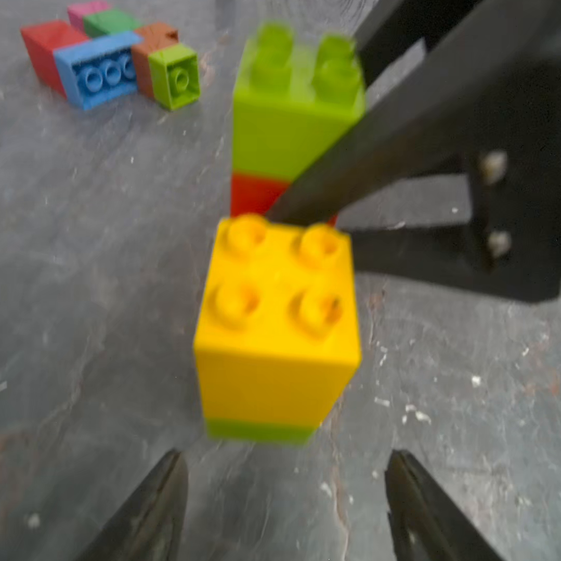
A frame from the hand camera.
Out of the pink brick near (80, 10) and the lime square brick near (298, 88), the one positioned closer to the gripper's fingertips is the lime square brick.
To reach the pink brick near (80, 10), the yellow brick near (277, 326) would have to move horizontally in the image, toward the left.
Looking at the image, the yellow brick near (277, 326) is positioned relative to the pink brick near (80, 10) in this vertical direction: down.
Distance to the camera of the yellow brick near (277, 326), compared with the pink brick near (80, 10): closer.
